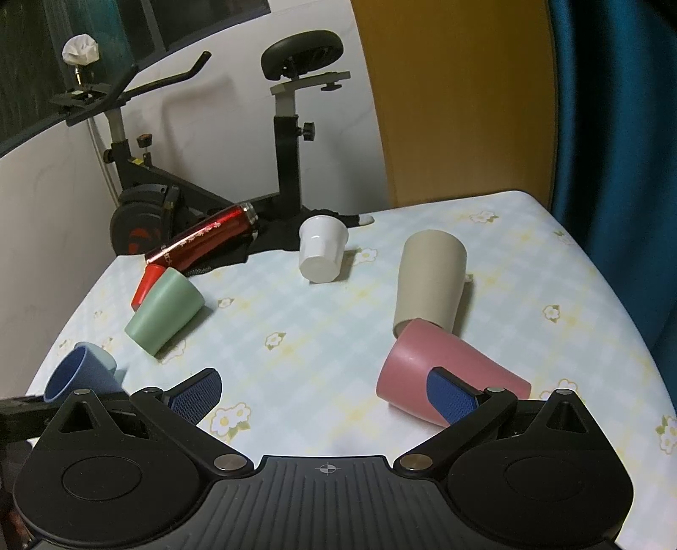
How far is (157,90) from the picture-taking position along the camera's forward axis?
35.30 inches

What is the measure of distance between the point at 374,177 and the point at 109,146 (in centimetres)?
118.4

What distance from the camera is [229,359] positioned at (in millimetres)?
338

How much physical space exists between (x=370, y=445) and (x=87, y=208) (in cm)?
138.2

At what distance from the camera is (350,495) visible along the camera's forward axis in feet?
0.157

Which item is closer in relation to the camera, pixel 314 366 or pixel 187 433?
pixel 187 433

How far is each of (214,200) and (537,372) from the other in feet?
3.143

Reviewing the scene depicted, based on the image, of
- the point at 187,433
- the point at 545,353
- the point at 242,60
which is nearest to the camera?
the point at 187,433

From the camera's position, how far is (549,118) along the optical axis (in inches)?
14.77

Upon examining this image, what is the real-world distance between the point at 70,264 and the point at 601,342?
4.836ft

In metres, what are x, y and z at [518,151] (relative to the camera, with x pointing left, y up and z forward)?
(-0.313, 0.239, 0.429)

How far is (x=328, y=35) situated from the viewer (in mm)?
535

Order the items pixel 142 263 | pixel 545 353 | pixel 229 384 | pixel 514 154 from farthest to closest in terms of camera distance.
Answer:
pixel 142 263, pixel 514 154, pixel 229 384, pixel 545 353

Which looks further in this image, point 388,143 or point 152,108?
point 152,108

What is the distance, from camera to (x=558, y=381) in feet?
0.732

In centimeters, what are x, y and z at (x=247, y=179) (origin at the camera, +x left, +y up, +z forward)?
(33.2, 43.8, 114.0)

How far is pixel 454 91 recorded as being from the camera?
1.254 ft

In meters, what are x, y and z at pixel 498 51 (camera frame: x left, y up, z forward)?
(-0.249, 0.363, 0.321)

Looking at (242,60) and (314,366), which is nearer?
(314,366)

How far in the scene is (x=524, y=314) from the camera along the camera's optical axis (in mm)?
288

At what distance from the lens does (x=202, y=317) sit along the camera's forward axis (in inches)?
15.84

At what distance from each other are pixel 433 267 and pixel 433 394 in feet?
0.601

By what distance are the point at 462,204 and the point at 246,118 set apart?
874 mm
